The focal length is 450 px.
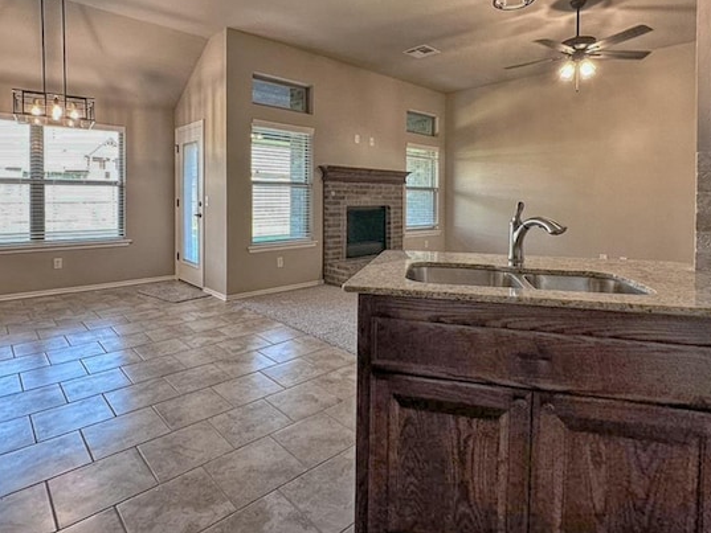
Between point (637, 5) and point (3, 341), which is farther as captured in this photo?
point (637, 5)

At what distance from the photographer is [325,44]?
5.48 metres

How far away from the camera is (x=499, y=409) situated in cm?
138

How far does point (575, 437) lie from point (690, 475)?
0.93 feet

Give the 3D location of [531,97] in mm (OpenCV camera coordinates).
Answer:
(2723, -2630, 6933)

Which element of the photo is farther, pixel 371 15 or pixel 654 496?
pixel 371 15

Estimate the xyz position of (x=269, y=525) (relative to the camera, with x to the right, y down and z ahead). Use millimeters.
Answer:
(-321, 963, 1724)

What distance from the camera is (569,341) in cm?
130

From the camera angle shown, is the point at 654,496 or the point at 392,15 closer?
the point at 654,496

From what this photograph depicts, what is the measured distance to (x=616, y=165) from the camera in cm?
622

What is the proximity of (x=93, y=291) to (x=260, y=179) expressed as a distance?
8.27ft

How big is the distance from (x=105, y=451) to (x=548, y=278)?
2182mm

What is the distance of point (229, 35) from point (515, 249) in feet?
14.8

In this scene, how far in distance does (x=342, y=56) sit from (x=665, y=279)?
5348 millimetres

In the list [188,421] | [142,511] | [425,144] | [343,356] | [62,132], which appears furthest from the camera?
[425,144]

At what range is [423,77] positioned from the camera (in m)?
7.00

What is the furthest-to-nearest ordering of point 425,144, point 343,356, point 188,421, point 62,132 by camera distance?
point 425,144 → point 62,132 → point 343,356 → point 188,421

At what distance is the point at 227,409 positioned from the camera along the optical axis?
264 cm

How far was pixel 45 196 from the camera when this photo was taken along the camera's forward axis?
5.31m

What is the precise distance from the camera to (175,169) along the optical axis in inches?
247

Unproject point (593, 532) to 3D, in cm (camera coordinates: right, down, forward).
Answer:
(68, 76, 134)

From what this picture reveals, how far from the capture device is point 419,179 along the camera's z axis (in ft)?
25.9

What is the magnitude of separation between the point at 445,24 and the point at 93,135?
4.45 metres
